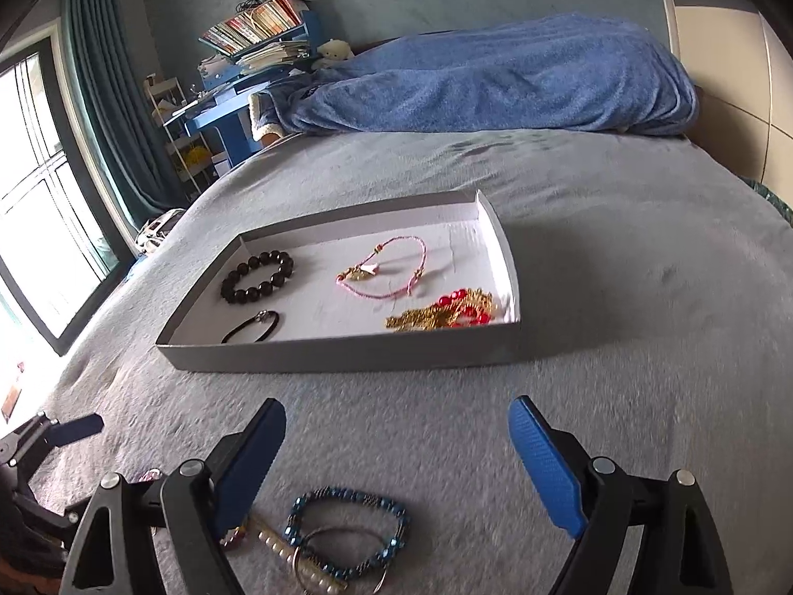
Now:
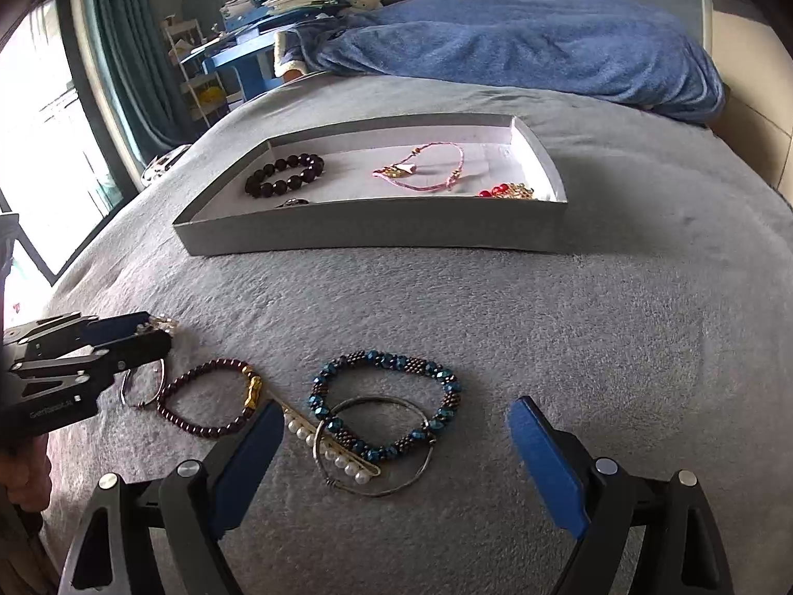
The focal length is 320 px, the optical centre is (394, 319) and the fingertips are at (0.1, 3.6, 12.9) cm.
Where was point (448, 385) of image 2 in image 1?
[400, 518]
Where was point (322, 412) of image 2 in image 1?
[296, 542]
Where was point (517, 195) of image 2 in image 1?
[474, 303]
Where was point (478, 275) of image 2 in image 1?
[434, 400]
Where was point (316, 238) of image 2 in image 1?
[285, 365]
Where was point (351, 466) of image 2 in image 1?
[324, 581]
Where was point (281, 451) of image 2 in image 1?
[269, 566]
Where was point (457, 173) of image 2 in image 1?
[419, 272]
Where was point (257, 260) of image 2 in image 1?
[234, 383]
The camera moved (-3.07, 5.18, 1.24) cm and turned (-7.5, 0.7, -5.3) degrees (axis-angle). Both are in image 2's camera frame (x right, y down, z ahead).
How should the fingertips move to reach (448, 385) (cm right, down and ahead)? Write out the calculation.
Same point in image 1: (400, 518)
Lens distortion: too large to triangulate
Depth by eye ≈ 13.6 cm
Right of the camera = (x - centre x) × depth / focal length = (448 - 394) × 13.6 / 320 = 2.3 cm
Down from the camera = (y - centre y) × depth / focal length = (385 - 319) × 13.6 / 320 = 2.8 cm
From the fingertips = (right, down, depth) - fingertips = (2.3, 2.8, 13.6) - (0.1, 3.6, 12.9) = (2.2, -0.8, 0.7) cm
Would closing now pinch that exact spot? maybe
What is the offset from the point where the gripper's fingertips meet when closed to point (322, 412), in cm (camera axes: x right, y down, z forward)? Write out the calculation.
Same point in image 1: (296, 542)
Lens distortion: too large to triangulate
Depth by eye ≈ 12.8 cm
Right of the camera ≈ -3.0 cm
Down from the camera ≈ 3.9 cm
From the fingertips = (right, down, depth) - fingertips = (-3.0, 3.9, 12.8) - (0.1, 3.6, 12.9) = (-3.1, 0.3, -0.1) cm
Would closing now pinch that exact spot? maybe
